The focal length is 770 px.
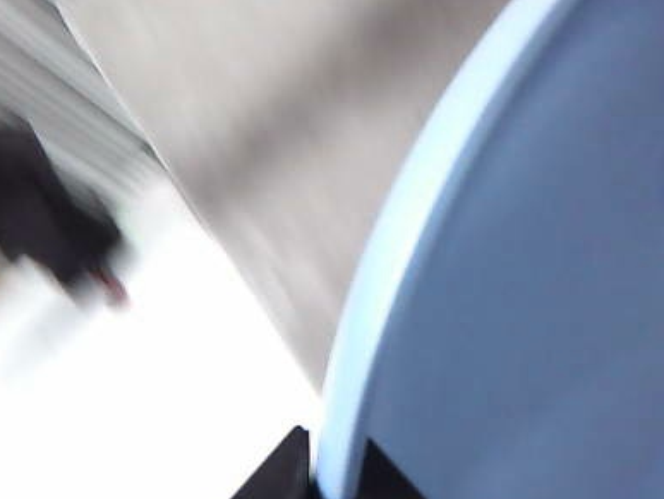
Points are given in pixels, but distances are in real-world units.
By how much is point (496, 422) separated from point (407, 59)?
410 mm

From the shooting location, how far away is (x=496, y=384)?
14.4 centimetres

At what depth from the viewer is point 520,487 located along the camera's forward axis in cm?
15.7

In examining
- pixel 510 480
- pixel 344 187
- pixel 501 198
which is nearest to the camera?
pixel 501 198

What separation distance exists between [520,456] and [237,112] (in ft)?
1.55

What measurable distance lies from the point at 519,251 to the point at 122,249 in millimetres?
491

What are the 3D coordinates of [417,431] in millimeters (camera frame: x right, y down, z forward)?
(15, 31, 132)

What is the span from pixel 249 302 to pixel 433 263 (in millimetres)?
385

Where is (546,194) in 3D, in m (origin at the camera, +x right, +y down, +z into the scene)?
(0.037, -0.009, 0.133)

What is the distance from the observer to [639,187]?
0.15m

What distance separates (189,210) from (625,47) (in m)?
0.47

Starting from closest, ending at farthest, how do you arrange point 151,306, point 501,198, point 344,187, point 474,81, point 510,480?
point 474,81 → point 501,198 → point 510,480 → point 344,187 → point 151,306

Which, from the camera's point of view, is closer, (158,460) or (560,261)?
(560,261)

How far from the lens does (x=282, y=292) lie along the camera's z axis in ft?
1.61

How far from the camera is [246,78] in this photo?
605 millimetres

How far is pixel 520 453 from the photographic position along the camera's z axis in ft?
0.51

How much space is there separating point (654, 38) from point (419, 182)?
6.4 cm

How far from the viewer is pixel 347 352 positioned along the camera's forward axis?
0.10m

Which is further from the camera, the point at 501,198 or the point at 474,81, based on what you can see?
the point at 501,198

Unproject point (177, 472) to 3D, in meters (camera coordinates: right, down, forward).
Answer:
(-0.094, 0.137, 0.470)

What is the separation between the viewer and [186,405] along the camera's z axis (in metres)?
0.49

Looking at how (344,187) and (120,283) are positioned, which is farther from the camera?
(120,283)

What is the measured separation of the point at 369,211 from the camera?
1.584ft
